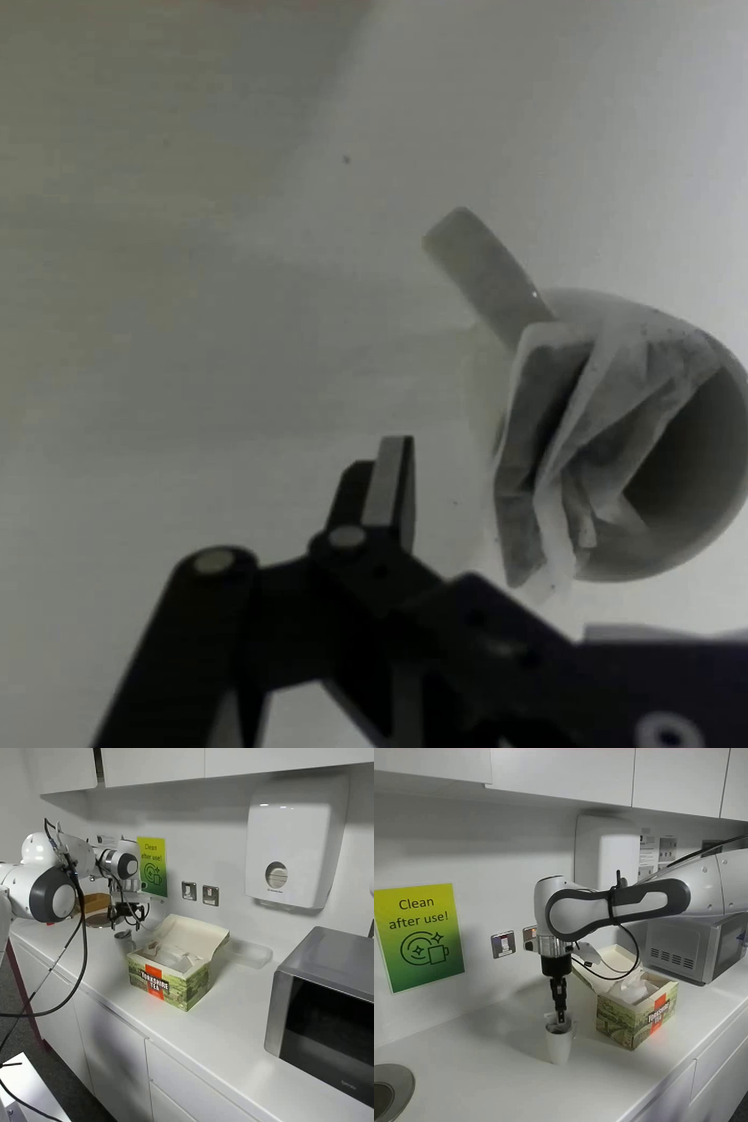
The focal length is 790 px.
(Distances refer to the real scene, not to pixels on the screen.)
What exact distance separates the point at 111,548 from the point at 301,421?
90 mm

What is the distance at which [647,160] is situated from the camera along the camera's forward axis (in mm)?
277

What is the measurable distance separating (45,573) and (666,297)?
262 millimetres

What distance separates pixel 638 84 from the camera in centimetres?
27.0

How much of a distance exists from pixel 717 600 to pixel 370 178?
9.29 inches

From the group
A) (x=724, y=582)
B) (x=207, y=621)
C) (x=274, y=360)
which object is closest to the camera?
(x=207, y=621)

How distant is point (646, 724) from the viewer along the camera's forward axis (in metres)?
0.07

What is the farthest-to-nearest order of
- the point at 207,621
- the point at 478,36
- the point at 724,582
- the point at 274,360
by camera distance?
the point at 724,582 > the point at 274,360 > the point at 478,36 > the point at 207,621

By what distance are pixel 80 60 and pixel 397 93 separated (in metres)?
0.10

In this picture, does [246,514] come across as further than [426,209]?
Yes

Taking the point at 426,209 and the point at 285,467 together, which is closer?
the point at 426,209

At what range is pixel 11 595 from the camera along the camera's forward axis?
32.5 centimetres

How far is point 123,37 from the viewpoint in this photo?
0.26m

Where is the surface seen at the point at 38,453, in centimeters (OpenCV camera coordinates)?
(-12.1, 2.9, 30.7)

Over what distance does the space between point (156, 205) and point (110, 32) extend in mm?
54

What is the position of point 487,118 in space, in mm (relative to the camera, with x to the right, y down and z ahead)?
(40, -90, 273)

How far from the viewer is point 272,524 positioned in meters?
0.32

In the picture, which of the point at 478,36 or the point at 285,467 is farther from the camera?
the point at 285,467

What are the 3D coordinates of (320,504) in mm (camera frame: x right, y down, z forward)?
(-21, 52, 318)

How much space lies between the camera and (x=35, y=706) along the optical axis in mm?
341

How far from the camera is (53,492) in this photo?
1.024ft

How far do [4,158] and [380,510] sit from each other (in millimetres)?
210

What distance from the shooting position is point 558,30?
0.27 metres
